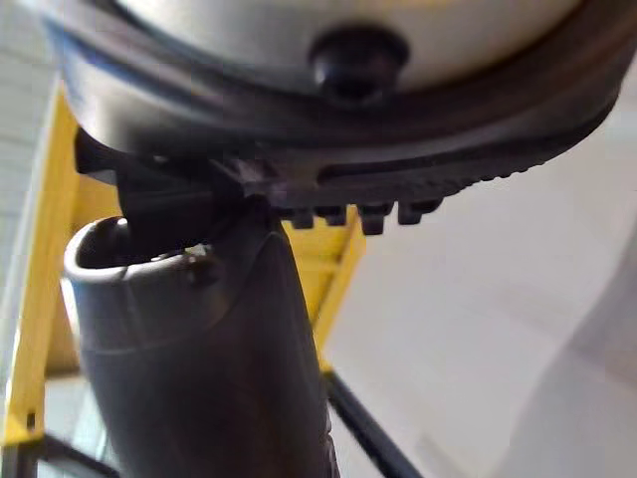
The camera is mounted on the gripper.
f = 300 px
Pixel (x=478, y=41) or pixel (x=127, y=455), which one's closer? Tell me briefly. Pixel (x=478, y=41), by the look of it.
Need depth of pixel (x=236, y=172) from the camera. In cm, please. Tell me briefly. Close to 6.7 cm.
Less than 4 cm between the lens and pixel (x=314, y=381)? no
